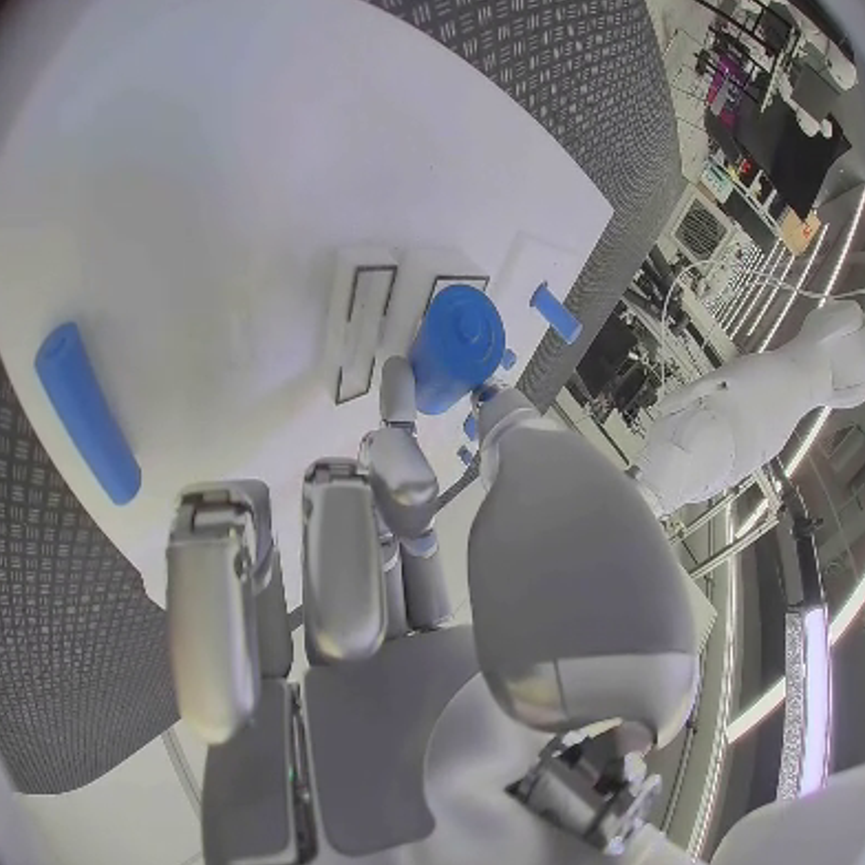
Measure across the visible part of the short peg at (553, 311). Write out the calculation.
True size ~ 4.6 cm
Edges: (534, 290), (576, 337)
Apparent size = sqrt((576 - 534)**2 + (337 - 290)**2) = 63 px
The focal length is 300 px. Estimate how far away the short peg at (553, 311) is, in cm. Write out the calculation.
Distance from the camera = focal length * true size / apparent size = 300 * 4.6 / 63 = 21.9 cm
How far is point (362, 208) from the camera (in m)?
0.09
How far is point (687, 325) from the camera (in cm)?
59.2
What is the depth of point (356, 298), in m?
0.10
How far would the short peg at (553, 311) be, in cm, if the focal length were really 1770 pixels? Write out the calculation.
Distance from the camera = focal length * true size / apparent size = 1770 * 4.6 / 63 = 129.2 cm
